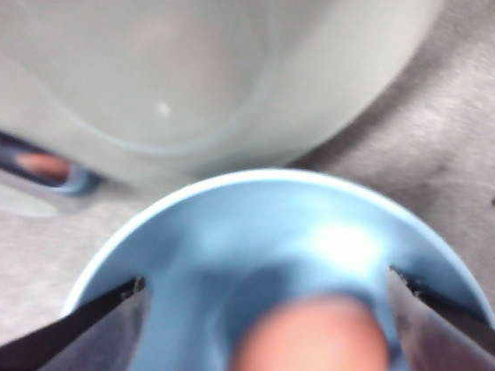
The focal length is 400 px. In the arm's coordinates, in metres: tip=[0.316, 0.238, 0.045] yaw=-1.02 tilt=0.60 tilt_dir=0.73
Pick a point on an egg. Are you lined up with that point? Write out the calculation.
Egg: pixel (308, 353)
Where the gripper would land if lowered vertically: (275, 288)
Error right in the picture ≈ 0.013 m
Error up in the picture ≈ -0.020 m
Picture right, in the arm's axes = (cos(yaw), sin(yaw)) = (cos(-1.02), sin(-1.02)) = (0.523, -0.852)
Picture up, in the arm's axes = (-sin(yaw), cos(yaw)) = (0.852, 0.523)
Move = error right × picture right + error up × picture up = 0.013 × (0.523, -0.852) + (-0.020) × (0.852, 0.523) = (-0.010, -0.022) m
Target = tip + move = (0.316, 0.238) + (-0.010, -0.022) = (0.306, 0.216) m
Distance to move = √((-0.010)² + (-0.022)²) = 0.024 m
Lined up (within 0.02 m)? 0.024 ≥ 0.02, so no
